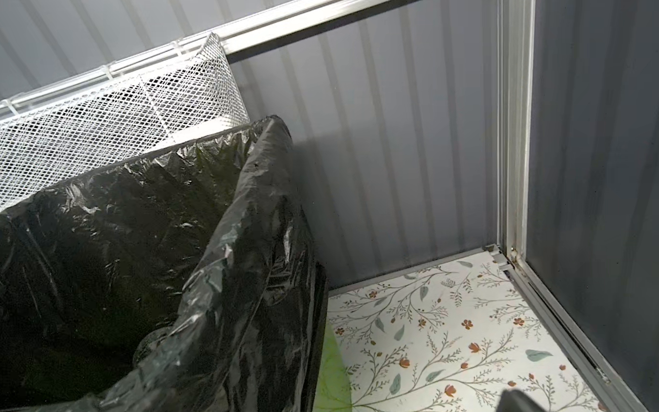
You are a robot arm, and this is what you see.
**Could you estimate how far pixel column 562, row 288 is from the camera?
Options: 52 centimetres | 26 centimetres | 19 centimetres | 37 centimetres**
52 centimetres

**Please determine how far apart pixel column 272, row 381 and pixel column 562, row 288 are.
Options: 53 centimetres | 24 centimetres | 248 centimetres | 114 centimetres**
53 centimetres

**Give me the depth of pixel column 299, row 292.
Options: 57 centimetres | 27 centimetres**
27 centimetres

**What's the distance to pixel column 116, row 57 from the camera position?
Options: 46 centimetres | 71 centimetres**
46 centimetres

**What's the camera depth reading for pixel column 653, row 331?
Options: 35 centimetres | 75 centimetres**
35 centimetres

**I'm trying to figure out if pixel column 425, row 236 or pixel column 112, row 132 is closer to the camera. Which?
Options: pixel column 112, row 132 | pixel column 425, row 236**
pixel column 112, row 132

